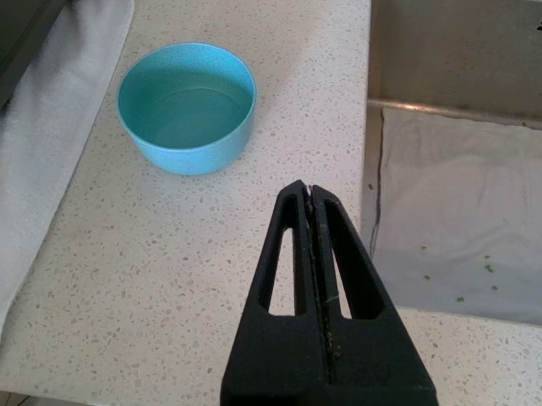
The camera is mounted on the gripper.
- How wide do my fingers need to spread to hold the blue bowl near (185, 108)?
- Around 11.0 centimetres across.
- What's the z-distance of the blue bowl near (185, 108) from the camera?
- It's about 35.5 centimetres away.
